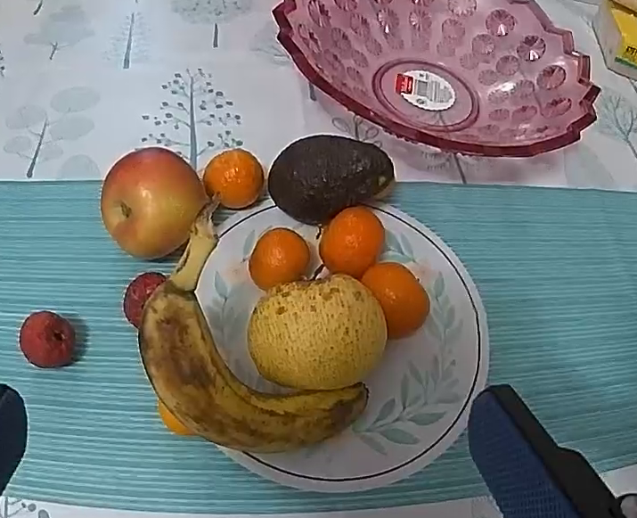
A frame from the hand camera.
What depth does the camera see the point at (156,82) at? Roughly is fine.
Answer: 439 mm
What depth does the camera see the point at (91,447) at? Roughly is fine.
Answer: 277 mm
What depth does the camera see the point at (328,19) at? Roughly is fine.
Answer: 454 mm
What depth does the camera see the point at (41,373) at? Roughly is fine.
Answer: 295 mm
